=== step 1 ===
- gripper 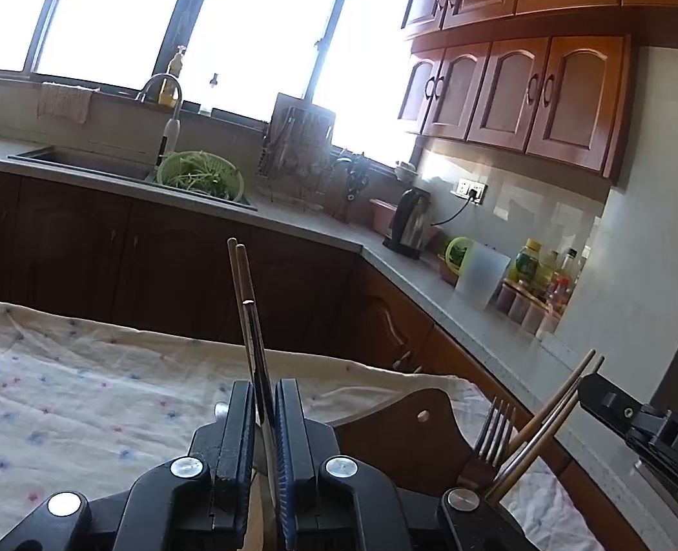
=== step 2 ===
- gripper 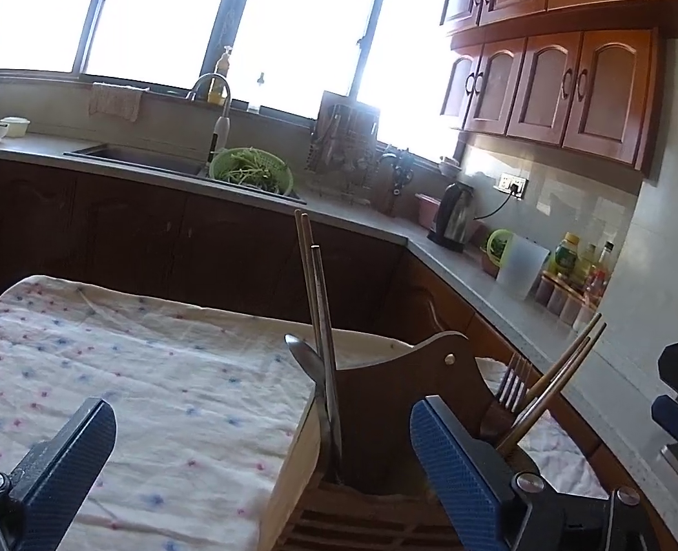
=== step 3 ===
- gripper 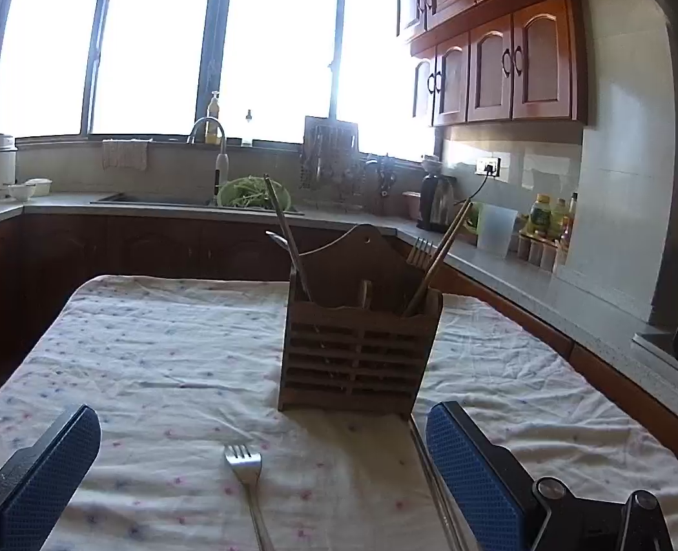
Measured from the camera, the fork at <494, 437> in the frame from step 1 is 21 cm away.
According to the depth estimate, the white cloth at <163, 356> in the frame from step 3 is 43 cm from the camera.
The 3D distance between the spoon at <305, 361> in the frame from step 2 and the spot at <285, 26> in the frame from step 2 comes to 189 cm.
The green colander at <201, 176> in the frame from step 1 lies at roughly 127 cm from the camera.
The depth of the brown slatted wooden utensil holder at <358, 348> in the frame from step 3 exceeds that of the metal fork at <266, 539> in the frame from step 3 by 15 cm.
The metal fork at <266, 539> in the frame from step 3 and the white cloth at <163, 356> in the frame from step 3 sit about 28 cm from each other.
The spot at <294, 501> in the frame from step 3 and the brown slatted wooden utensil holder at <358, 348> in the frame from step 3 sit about 15 cm from each other.
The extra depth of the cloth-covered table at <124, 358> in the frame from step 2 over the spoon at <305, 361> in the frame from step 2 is 17 cm.
